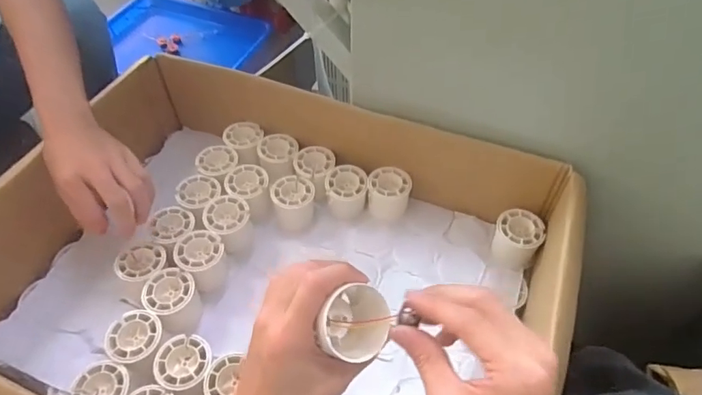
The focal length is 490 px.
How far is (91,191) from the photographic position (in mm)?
491

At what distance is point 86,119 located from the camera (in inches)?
20.98

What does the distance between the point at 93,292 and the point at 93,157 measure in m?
0.183

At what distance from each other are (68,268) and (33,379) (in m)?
0.136

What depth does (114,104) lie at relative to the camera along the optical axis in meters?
0.645

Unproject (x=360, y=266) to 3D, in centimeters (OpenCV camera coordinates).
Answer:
(1.2, 8.4, 59.3)

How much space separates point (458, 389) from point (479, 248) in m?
0.347

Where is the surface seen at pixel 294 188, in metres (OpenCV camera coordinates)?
(-0.072, -0.012, 0.621)

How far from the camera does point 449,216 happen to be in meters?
0.639

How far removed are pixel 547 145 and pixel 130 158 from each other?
19.38 inches

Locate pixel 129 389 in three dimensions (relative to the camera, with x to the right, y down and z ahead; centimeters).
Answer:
(-21.2, 18.4, 46.6)

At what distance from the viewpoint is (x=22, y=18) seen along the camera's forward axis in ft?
1.775

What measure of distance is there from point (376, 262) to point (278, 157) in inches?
7.49

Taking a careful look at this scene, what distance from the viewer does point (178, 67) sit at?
67.2 centimetres

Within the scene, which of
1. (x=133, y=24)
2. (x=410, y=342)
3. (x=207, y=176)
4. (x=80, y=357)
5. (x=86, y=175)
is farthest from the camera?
(x=133, y=24)

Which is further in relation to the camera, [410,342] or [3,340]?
[3,340]

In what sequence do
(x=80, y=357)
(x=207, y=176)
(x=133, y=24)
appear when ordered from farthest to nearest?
(x=133, y=24), (x=207, y=176), (x=80, y=357)

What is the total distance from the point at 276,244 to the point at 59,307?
263 millimetres

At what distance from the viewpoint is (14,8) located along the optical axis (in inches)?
21.34

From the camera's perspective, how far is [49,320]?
1.843 ft

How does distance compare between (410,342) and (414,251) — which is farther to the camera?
(414,251)

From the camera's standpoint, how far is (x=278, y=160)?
0.642 metres

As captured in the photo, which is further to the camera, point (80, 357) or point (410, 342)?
point (80, 357)
